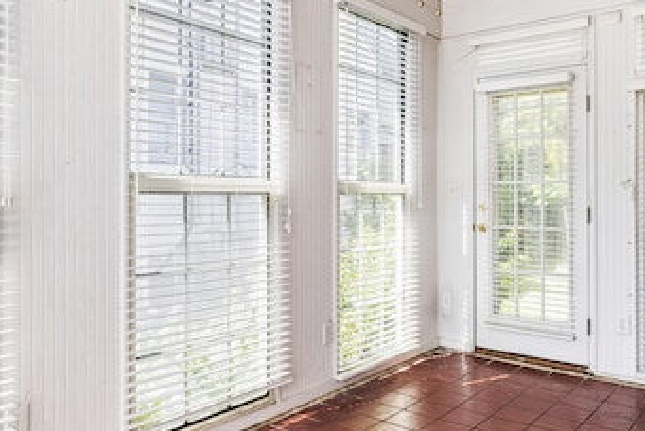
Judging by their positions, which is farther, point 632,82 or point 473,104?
point 473,104

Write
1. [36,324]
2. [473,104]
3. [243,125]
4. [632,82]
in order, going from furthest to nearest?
1. [473,104]
2. [632,82]
3. [243,125]
4. [36,324]

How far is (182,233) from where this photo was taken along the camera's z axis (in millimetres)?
2823

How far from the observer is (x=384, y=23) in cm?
412

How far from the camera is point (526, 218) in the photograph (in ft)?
14.3

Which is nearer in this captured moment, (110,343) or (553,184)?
(110,343)

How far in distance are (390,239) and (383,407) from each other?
1.25 m

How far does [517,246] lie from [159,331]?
9.27 feet

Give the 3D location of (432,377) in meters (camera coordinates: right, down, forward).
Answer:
(0.77, 1.13, 4.07)

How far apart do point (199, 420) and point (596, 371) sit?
2.76 meters

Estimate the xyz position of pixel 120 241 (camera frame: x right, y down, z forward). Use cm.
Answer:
(-88, 11, 256)

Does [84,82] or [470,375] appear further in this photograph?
[470,375]

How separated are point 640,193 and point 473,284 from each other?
4.55 ft

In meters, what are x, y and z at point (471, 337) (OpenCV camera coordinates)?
(1.20, 0.97, 4.62)

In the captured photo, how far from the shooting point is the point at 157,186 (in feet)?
8.85

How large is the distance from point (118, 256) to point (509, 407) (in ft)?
7.97

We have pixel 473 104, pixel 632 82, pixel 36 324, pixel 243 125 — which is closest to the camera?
pixel 36 324

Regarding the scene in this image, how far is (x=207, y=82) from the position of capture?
288cm

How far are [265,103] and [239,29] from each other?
1.36ft

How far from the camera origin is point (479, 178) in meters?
4.57

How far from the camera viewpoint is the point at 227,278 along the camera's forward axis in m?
3.03

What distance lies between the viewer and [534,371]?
419 cm

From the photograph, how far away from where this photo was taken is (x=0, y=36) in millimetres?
2181
